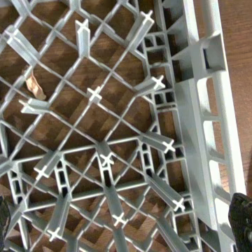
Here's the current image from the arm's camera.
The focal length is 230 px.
Q1. I need to point straight at the small tan scrap near [36, 85]. How much left/right, how much up/down? A rough figure will do.
A1. In the wrist camera view, aligning the jaws with the small tan scrap near [36, 85] takes a move of 10 cm left and 0 cm up.

Q2. How far is the small tan scrap near [36, 85] from me, looking through this camera? A rough figure will do.
A2. The small tan scrap near [36, 85] has a depth from the camera of 26 cm.

